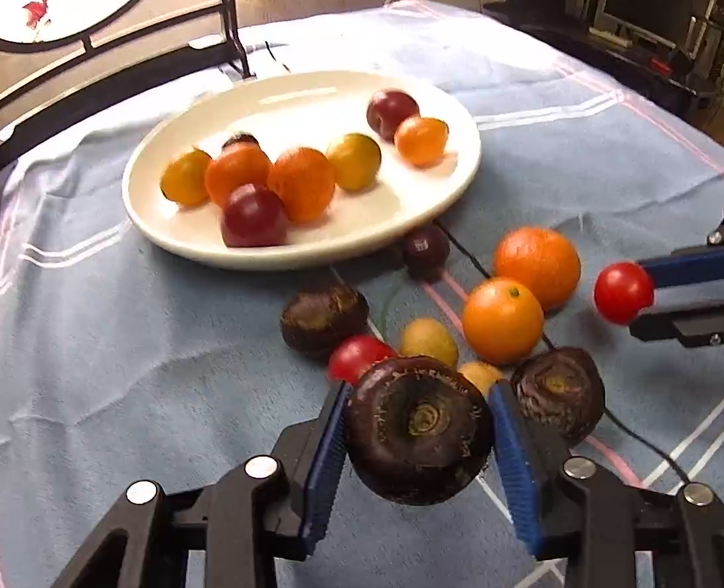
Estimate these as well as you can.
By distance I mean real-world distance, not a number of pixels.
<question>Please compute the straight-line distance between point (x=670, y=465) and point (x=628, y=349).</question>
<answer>approx 6.7cm</answer>
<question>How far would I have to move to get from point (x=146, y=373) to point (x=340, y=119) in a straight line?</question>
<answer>They're about 25.7cm apart.</answer>
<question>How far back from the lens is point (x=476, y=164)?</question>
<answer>Approximately 22.9cm.</answer>
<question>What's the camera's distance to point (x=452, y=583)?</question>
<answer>Its depth is about 11.9cm.</answer>
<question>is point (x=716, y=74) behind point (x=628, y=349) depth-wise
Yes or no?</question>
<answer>Yes.</answer>
